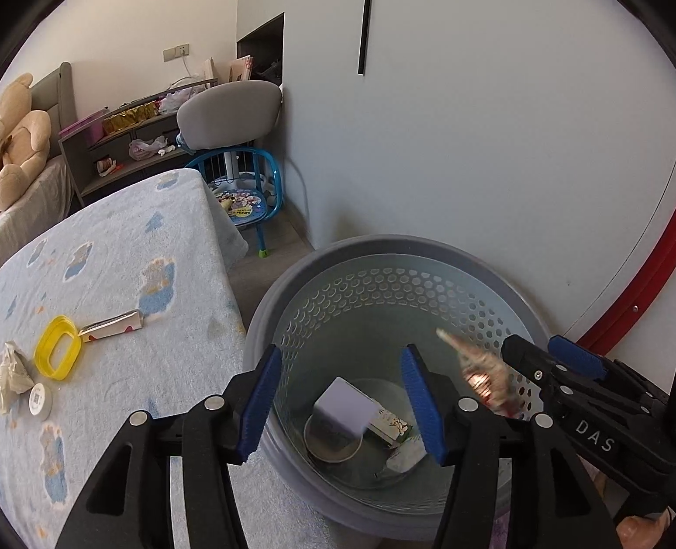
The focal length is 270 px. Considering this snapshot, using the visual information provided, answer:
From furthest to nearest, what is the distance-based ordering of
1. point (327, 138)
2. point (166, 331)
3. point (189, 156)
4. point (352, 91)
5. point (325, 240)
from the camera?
point (189, 156) → point (325, 240) → point (327, 138) → point (352, 91) → point (166, 331)

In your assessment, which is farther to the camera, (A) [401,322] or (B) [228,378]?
(A) [401,322]

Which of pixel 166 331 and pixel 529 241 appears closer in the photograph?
pixel 166 331

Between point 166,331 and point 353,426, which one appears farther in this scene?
point 353,426

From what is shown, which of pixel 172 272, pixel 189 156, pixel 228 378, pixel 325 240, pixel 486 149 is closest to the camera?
pixel 228 378

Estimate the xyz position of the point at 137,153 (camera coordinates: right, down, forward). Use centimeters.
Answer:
(-94.3, -59.0, 90.8)

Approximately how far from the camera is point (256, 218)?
2.665 feet

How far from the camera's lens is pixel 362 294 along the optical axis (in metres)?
0.296

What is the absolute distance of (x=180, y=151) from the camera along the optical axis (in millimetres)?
972

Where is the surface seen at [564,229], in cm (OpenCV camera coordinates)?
(24.4, -5.3, 21.1)

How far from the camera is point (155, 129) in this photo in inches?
41.38

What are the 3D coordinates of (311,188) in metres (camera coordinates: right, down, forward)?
(-0.084, -0.272, 0.811)

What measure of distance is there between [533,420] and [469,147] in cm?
33.7

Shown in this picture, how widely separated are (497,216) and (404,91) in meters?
0.245

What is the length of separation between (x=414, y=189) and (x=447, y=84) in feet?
0.618

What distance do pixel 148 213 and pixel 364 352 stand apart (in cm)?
39.4

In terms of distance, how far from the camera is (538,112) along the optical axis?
18.8 centimetres

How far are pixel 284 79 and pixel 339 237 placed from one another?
0.600 m

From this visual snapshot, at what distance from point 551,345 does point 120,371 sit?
1.190ft

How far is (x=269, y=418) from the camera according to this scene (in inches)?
5.12

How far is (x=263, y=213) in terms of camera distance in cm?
83.0

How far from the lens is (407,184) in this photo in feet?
1.413

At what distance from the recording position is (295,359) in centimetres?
25.1
